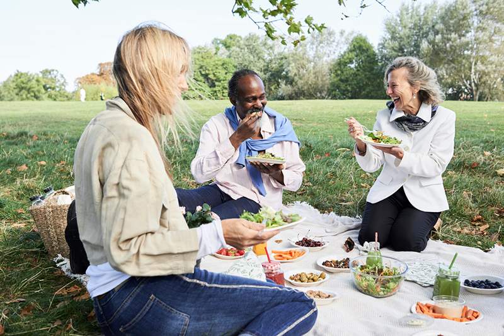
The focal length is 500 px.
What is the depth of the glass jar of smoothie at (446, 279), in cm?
312.5
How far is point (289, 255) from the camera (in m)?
4.109
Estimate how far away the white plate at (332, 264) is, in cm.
387.3
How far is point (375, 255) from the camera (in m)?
3.359
